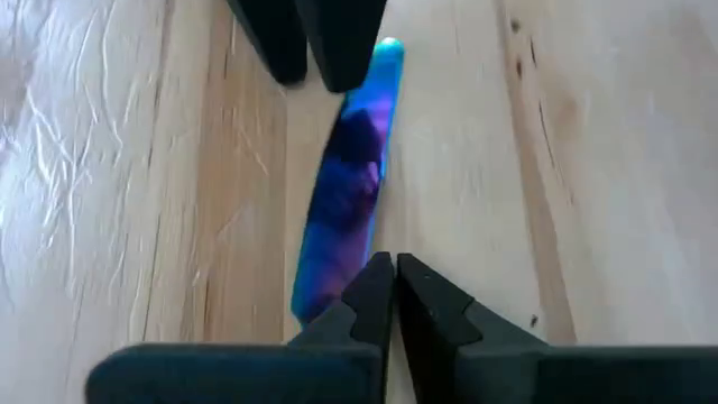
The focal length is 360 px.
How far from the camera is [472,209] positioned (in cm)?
12.9

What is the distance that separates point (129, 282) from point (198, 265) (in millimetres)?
21

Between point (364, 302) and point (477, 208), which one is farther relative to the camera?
point (477, 208)

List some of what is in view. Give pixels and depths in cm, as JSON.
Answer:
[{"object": "knife", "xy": [344, 201], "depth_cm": 12.0}]

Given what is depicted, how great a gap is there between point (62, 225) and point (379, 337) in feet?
0.386

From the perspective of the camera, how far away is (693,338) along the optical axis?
0.120 meters

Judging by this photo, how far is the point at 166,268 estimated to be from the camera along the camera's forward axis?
116 mm

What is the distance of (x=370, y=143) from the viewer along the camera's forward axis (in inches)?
5.04

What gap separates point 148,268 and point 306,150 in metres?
0.065

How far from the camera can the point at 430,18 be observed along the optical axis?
0.156 metres

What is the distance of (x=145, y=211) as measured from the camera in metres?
0.121

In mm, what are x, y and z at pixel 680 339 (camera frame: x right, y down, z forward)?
(109, 46, 123)

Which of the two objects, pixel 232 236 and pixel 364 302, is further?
pixel 232 236

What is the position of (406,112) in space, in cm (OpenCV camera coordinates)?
(1.7, -3.6, 14.0)

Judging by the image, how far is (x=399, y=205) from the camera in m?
0.127

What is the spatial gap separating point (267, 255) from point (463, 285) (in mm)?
65

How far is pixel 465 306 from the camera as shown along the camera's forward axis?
0.232 feet
